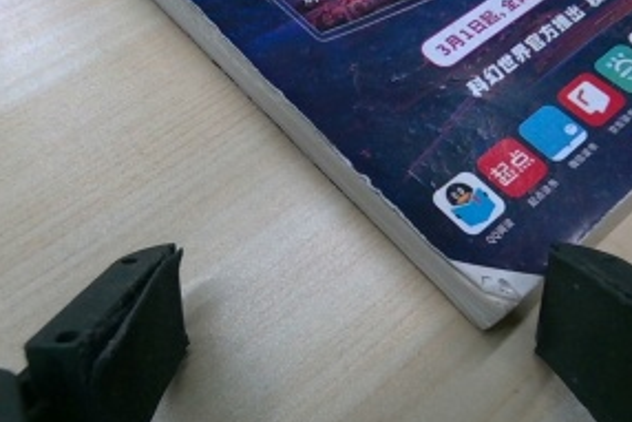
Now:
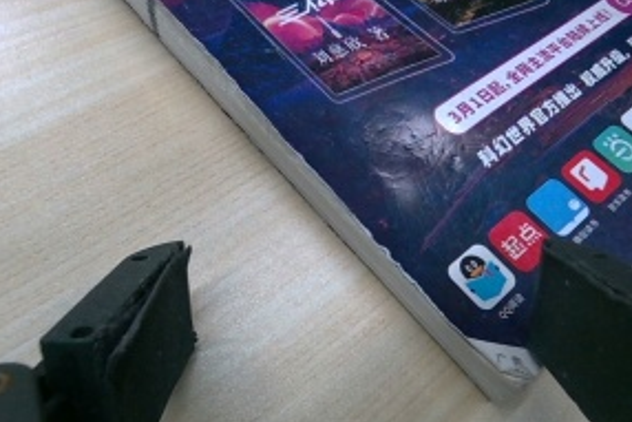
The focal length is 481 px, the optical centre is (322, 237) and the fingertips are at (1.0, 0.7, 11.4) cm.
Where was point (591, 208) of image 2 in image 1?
[589, 132]
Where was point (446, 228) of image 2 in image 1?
[432, 157]
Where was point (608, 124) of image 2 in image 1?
[613, 44]
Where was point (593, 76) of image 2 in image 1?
out of view
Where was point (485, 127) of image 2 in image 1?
[475, 57]
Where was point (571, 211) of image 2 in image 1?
[567, 135]
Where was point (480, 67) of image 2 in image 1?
out of view
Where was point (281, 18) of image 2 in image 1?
out of view
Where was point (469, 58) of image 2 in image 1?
out of view
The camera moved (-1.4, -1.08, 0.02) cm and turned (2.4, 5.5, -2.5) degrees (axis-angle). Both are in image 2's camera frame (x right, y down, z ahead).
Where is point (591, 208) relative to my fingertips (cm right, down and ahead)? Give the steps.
Match in image 1: (589, 132)
Lens distortion: small
Corrected for the turn = (589, 132) rotated by (-2.4, -5.5, 2.5) degrees = (533, 167)
Disparity in x = 533 - 591 = -58 px
Pixels from centre = 533 - 322 = 211 px
Depth = (focal length × move right - pixels from centre × move ahead) / disparity = (481 × (-1.4) - 211 × 0.02) / (-58) = (-673.4 - 4.22) / (-58) = -677.62 / (-58) = 11.7 cm
Right of the camera = (x - centre x) × depth / focal length = (591 - 322) × 11.7 / 481 = 6.5 cm
Down from the camera = (y - centre y) × depth / focal length = (208 - 237) × 11.7 / 481 = -0.7 cm
From the fingertips = (right, down, depth) - fingertips = (6.5, -0.7, 11.7) - (1.0, 0.7, 11.4) = (5.5, -1.4, 0.3) cm
Would closing now pinch that exact spot? no
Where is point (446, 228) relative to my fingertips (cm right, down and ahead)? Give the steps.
Match in image 1: (432, 157)
Lens distortion: small
Corrected for the turn = (432, 157) rotated by (-2.4, -5.5, 2.5) degrees = (387, 183)
Disparity in x = 387 - 446 = -59 px
Pixels from centre = 387 - 322 = 65 px
Depth = (focal length × move right - pixels from centre × move ahead) / disparity = (481 × (-1.4) - 65 × 0.02) / (-59) = (-673.4 - 1.3) / (-59) = -674.7 / (-59) = 11.4 cm
Right of the camera = (x - centre x) × depth / focal length = (446 - 322) × 11.4 / 481 = 2.9 cm
Down from the camera = (y - centre y) × depth / focal length = (228 - 237) × 11.4 / 481 = -0.2 cm
From the fingertips = (right, down, depth) - fingertips = (2.9, -0.2, 11.4) - (1.0, 0.7, 11.4) = (1.9, -0.9, 0.0) cm
Would closing now pinch that exact spot? yes
